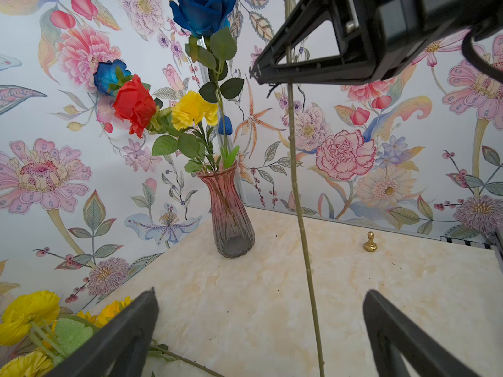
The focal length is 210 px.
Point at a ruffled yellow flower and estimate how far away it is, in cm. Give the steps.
Location: (193, 109)
Edges: (171, 112), (217, 106)
Size in the image = √((217 − 171)² + (112 − 106)²) = 46 px
True size ≈ 7.1 cm
Depth = focal length × true size / size in the image = 210 × 7.1 / 46 = 32.4 cm
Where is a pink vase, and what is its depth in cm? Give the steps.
Location: (233, 229)
Edges: (217, 172), (240, 255)
Size in the image = √((240 − 217)² + (255 − 172)²) = 86 px
True size ≈ 20.3 cm
Depth = focal length × true size / size in the image = 210 × 20.3 / 86 = 49.6 cm
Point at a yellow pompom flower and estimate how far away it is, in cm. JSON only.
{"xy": [36, 308], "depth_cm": 30.9}
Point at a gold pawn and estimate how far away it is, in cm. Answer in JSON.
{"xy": [369, 245], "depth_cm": 46.2}
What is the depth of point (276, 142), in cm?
67.9
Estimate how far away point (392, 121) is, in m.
0.489
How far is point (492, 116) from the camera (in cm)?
39.7
